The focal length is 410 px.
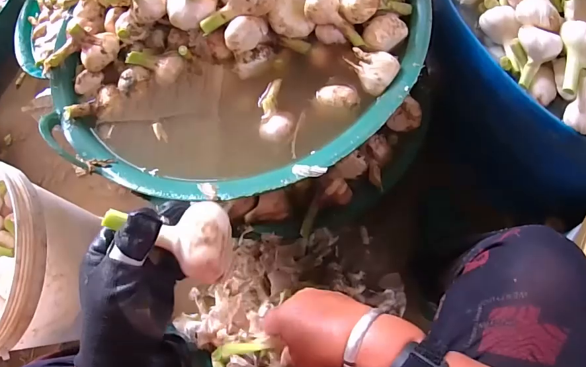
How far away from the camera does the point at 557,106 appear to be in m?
0.422

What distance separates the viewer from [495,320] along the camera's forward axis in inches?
10.89

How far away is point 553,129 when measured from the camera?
42.9 centimetres

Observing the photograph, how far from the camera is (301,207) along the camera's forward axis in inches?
23.31

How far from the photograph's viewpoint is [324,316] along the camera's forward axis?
0.988 ft

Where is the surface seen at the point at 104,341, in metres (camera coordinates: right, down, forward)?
(-0.130, 0.107, 0.244)

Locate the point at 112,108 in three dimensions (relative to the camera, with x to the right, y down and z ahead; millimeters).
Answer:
(-240, -109, 506)

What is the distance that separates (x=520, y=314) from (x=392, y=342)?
10.4cm

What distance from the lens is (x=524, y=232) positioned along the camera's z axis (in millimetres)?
315

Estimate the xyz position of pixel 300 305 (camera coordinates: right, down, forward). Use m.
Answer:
(0.007, 0.098, 0.318)

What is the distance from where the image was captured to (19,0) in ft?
3.262

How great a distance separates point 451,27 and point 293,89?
9.86 inches

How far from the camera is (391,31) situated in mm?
441

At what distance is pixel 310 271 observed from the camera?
67.1 cm
